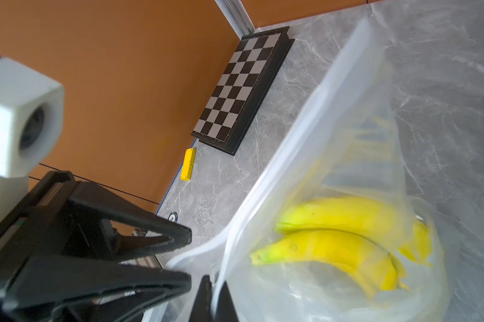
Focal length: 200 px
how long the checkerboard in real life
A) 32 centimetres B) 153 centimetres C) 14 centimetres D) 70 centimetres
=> A)
